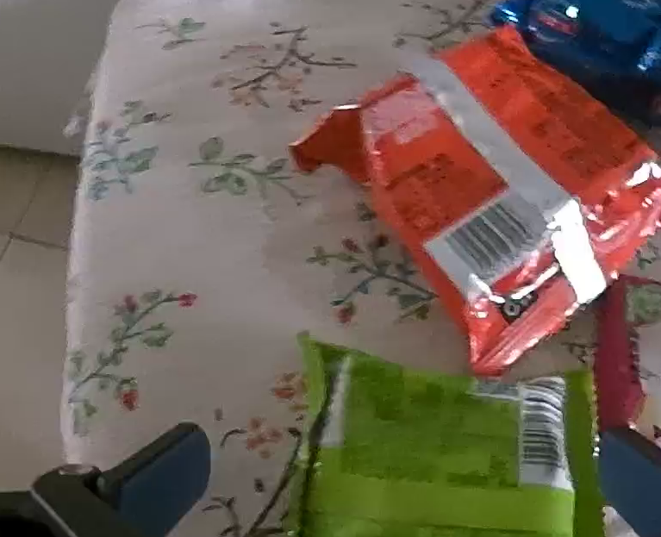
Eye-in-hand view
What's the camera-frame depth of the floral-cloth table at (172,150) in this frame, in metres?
0.221 m
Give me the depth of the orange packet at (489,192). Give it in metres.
0.173 m
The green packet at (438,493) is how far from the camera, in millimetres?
143 mm
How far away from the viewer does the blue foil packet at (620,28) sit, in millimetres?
200 mm
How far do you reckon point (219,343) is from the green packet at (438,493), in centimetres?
7.5 cm
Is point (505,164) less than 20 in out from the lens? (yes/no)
Yes
